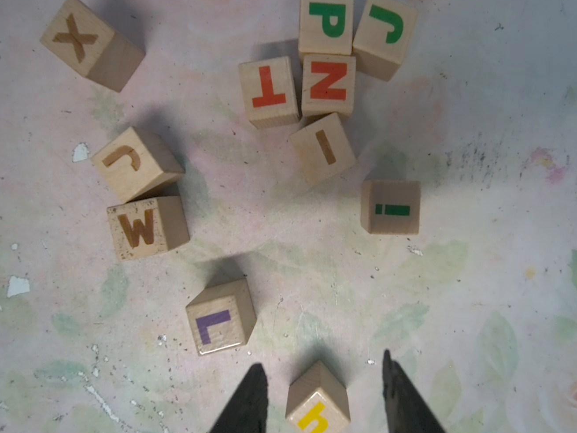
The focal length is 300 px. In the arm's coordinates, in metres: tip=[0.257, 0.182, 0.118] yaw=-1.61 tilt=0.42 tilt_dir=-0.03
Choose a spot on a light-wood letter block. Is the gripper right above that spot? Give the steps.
Light-wood letter block: pixel (221, 311)
Where the gripper would land: (319, 274)
Error right in the image ≈ -0.058 m
Error up in the image ≈ -0.013 m
Image right, in the arm's axes = (cos(yaw), sin(yaw)) = (cos(-1.61), sin(-1.61)) = (-0.039, -0.999)
Image up, in the arm's axes = (-sin(yaw), cos(yaw)) = (0.999, -0.039)
Move = error right × image right + error up × image up = -0.058 × (-0.039, -0.999) + (-0.013) × (0.999, -0.039) = (-0.011, 0.058) m
Goal = tip + move = (0.257, 0.182) + (-0.011, 0.058) = (0.246, 0.240) m
Length of the move = √((-0.011)² + 0.058²) = 0.059 m
Lined up (within 0.02 m)? 0.059 ≥ 0.02, so no
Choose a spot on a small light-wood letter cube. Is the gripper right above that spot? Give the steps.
Small light-wood letter cube: pixel (147, 223)
Where the gripper would land: (319, 274)
Error right in the image ≈ -0.098 m
Error up in the image ≈ 0.035 m
Image right, in the arm's axes = (cos(yaw), sin(yaw)) = (cos(-1.61), sin(-1.61)) = (-0.039, -0.999)
Image up, in the arm's axes = (-sin(yaw), cos(yaw)) = (0.999, -0.039)
Move = error right × image right + error up × image up = -0.098 × (-0.039, -0.999) + 0.035 × (0.999, -0.039) = (0.039, 0.097) m
Goal = tip + move = (0.257, 0.182) + (0.039, 0.097) = (0.296, 0.279) m
Length of the move = √(0.039² + 0.097²) = 0.105 m
Lined up (within 0.02 m)? 0.105 ≥ 0.02, so no
